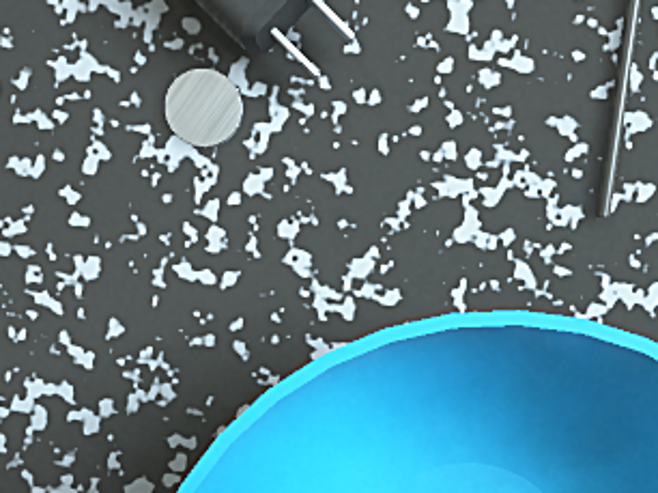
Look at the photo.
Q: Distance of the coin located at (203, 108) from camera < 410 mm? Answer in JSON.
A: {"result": true}
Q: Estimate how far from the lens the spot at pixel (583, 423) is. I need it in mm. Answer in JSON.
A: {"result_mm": 190}
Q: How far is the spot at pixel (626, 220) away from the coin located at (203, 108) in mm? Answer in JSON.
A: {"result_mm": 120}
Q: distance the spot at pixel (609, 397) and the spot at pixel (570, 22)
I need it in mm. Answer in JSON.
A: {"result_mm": 101}
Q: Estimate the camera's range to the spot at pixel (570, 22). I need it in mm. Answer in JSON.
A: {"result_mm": 205}
